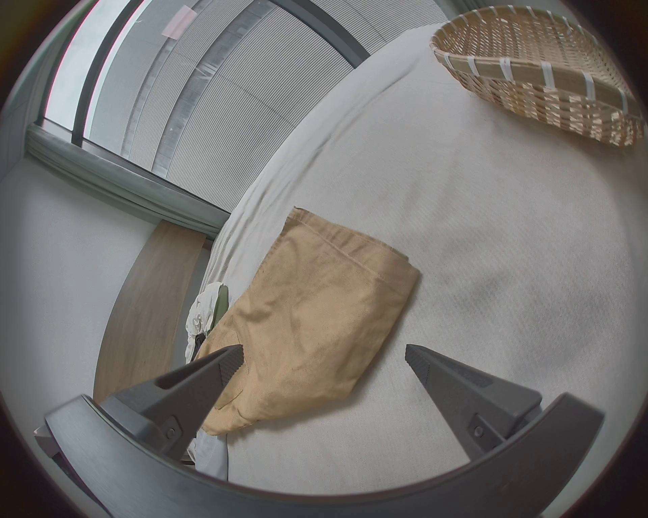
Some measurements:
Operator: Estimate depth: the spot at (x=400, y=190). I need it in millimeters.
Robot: Roughly 159 millimeters
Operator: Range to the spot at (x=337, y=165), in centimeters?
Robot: Roughly 27.0 centimeters
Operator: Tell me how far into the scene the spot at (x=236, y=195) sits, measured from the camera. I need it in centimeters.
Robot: Roughly 111.5 centimeters
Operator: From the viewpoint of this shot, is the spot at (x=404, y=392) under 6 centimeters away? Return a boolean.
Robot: False
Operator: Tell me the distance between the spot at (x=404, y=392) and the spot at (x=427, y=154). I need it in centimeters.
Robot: Roughly 21.1 centimeters
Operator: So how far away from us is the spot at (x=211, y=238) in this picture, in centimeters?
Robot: Roughly 124.7 centimeters
